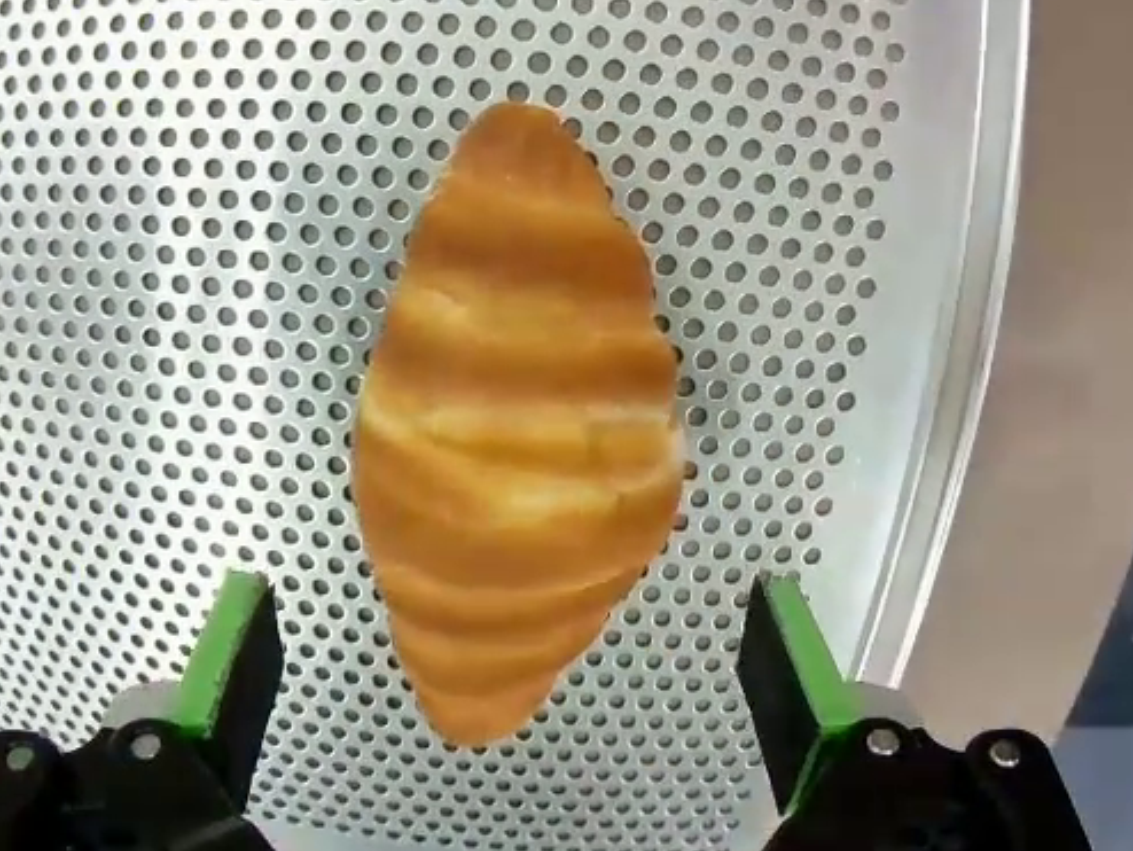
Taking depth into account, the perforated metal tray located at x=49, y=253 and the bread located at x=519, y=462 are 0.135 m apart.
The bread located at x=519, y=462 is approximately 0.064 m in width.
When the bread located at x=519, y=462 and the perforated metal tray located at x=49, y=253 are compared by distance to the camera, the closer is the bread.
